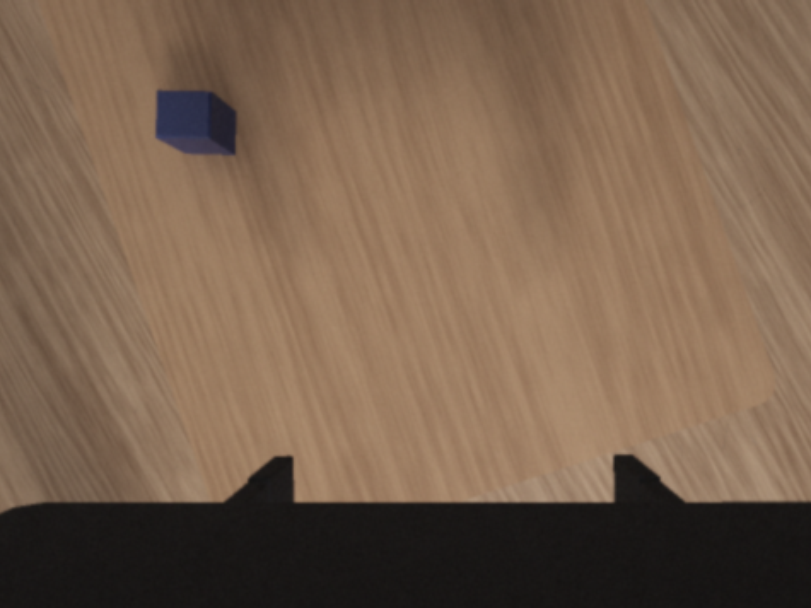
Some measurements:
From the hand's current position, the block at pixel (195, 122) is to the left.
In the photo, the spot at (81, 154) is found to the left of the gripper.
The planar move that aligns the end effector with the spot at (17, 103) is 23 cm to the left and 17 cm up.
The horizontal offset in the image from the tool tip to the spot at (127, 76) is 17 cm to the left.
